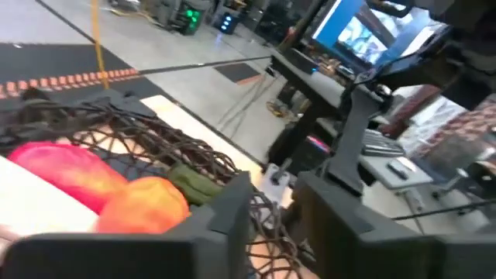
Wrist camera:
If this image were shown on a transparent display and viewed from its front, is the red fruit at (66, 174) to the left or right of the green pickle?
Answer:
left
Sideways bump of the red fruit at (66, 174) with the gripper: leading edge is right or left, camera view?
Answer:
left
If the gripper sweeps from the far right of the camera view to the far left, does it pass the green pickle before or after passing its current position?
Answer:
after
